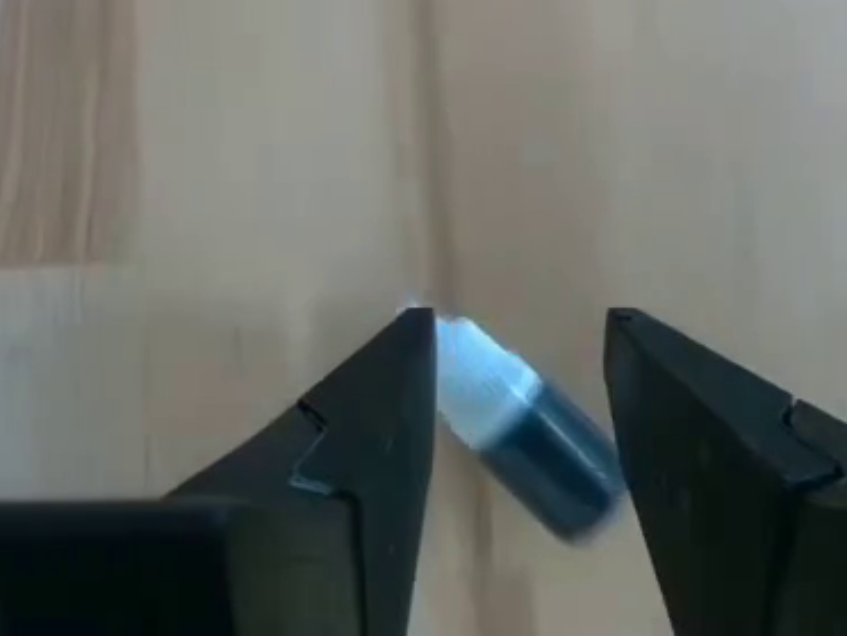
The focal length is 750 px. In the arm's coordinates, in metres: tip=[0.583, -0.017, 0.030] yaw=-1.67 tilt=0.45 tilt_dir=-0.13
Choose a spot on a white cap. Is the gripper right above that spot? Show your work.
White cap: at (479, 379)
Spot straight below the gripper: (521, 338)
Error right in the picture ≈ -0.007 m
Error up in the picture ≈ -0.007 m
Picture right, in the arm's axes = (cos(yaw), sin(yaw)) = (cos(-1.67), sin(-1.67)) = (-0.099, -0.995)
Picture up, in the arm's axes = (-sin(yaw), cos(yaw)) = (0.995, -0.099)
Move = error right × picture right + error up × picture up = -0.007 × (-0.099, -0.995) + (-0.007) × (0.995, -0.099) = (-0.006, 0.008) m
Goal = tip + move = (0.583, -0.017) + (-0.006, 0.008) = (0.577, -0.009) m
Distance to move = √((-0.006)² + 0.008²) = 0.010 m
Lined up (within 0.02 m)? 0.010 < 0.02, so yes
